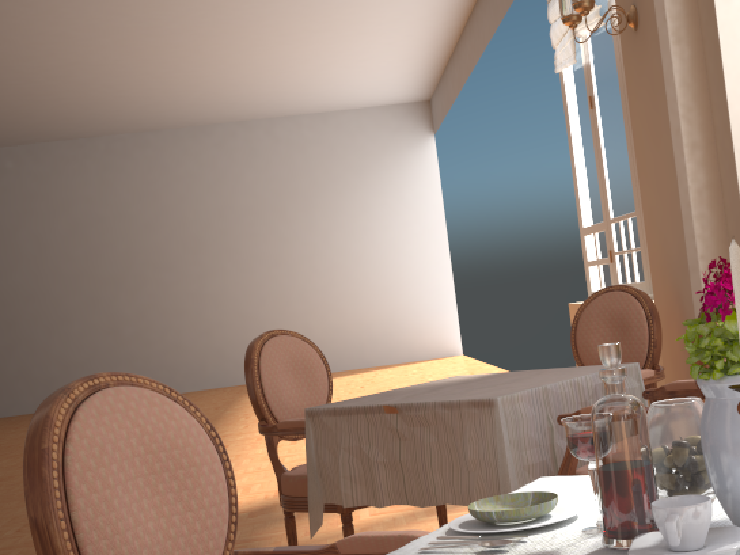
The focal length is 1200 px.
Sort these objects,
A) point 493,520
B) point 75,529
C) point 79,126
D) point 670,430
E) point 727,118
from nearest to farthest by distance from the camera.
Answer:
point 670,430 → point 493,520 → point 75,529 → point 727,118 → point 79,126

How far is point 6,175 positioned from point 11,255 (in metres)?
1.20

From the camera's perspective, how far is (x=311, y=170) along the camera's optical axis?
18.7 metres

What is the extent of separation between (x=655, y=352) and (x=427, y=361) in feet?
45.2

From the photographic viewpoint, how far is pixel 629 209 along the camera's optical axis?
705 cm

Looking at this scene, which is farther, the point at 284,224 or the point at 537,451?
the point at 284,224

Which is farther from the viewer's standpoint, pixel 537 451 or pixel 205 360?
pixel 205 360

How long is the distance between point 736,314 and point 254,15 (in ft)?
37.7

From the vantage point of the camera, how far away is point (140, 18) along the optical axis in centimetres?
1189

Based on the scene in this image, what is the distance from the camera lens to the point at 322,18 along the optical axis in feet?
41.6

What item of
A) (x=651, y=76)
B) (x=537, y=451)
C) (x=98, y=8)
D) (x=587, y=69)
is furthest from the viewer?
(x=98, y=8)

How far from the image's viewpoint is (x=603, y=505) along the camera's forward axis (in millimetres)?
1309

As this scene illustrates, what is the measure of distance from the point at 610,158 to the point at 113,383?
5.88 m

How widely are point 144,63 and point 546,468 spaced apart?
11277mm

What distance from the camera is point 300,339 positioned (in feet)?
15.0

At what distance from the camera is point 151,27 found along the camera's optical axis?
12.3 metres

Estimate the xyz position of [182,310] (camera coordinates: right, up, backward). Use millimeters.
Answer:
(-2816, -494, -18562)

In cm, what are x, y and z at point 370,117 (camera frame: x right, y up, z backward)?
(1, 248, -1873)

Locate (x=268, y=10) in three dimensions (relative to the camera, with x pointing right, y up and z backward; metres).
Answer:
(-1.00, 2.66, -12.10)

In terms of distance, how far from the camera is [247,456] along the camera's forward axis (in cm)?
878

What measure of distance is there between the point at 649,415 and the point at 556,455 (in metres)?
2.10

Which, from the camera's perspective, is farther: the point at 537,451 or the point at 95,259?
the point at 95,259

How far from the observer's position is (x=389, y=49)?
14.6 m
